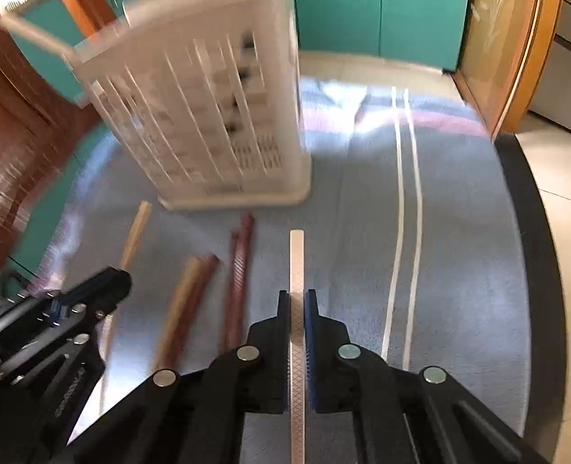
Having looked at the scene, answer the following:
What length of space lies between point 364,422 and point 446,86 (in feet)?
4.949

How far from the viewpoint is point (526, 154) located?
79.5cm

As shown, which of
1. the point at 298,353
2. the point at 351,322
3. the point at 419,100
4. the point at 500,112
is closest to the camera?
the point at 298,353

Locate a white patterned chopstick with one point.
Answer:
[297, 261]

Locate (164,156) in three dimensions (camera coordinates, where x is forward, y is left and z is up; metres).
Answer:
(0.188, 0.092, 0.056)

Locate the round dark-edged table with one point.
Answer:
(540, 252)

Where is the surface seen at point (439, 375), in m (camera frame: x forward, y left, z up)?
(0.063, -0.044, -0.042)

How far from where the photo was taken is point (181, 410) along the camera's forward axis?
6.3 cm

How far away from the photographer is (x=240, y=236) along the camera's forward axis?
0.667 feet

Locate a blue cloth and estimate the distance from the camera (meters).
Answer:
(437,230), 0.173 meters

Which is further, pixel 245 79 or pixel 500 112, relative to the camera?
pixel 500 112

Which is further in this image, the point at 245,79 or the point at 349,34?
the point at 349,34

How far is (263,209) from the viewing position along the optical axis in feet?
0.704

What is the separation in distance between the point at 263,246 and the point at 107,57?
0.167 m

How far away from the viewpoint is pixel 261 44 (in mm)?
114

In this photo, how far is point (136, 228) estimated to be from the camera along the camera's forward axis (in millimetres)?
214

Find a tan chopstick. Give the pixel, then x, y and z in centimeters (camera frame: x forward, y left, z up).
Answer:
[177, 310], at (17.5, 7.5, -5.4)

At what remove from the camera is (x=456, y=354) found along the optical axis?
12.9cm

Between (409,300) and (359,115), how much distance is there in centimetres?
18.5

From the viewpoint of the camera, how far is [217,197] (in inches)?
8.87

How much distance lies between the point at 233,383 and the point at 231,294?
0.113 m
